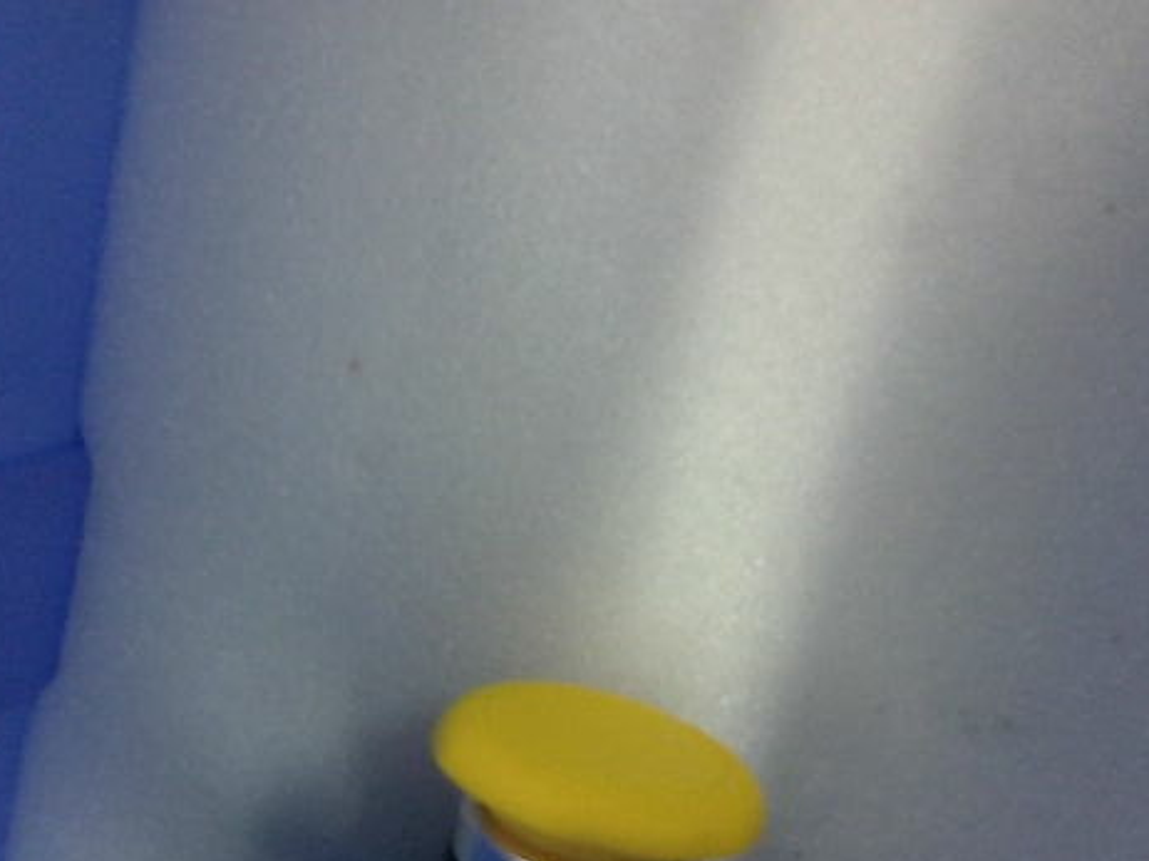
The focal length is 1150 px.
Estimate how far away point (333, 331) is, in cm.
14.8
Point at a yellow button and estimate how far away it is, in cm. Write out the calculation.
Position in the image: (586, 780)
Edges: (438, 731), (756, 837)
Span in the image = √((756 − 438)² + (837 − 731)²) = 335 px
True span ≈ 4.0 cm
Distance from the camera = focal length × true span ÷ span in the image = 1150 × 4.0 ÷ 335 = 13.7 cm
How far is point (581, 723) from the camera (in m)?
0.14
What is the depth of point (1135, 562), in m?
0.14
